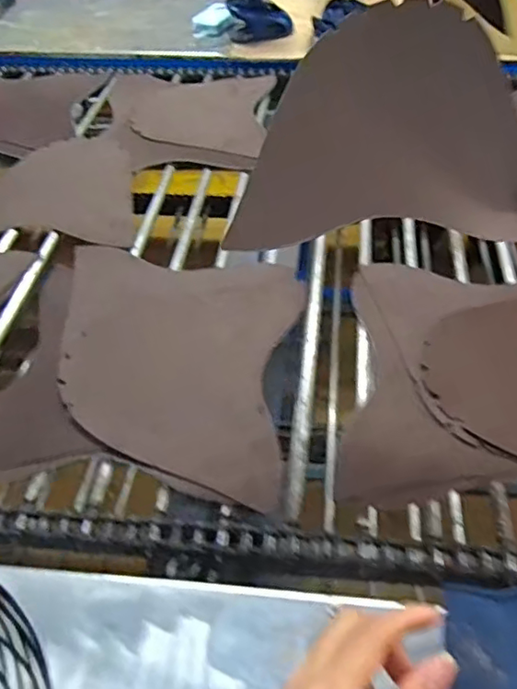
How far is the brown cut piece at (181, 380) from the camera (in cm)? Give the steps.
Endpoints: (247, 265), (216, 501)
True span ~ 24.9 cm
Span in pixels = sqrt((247 - 216)**2 + (501 - 265)**2) = 238 px
Focal length ~ 580 px
Distance = focal length * true span / span in pixels = 580 * 24.9 / 238 = 60.7 cm
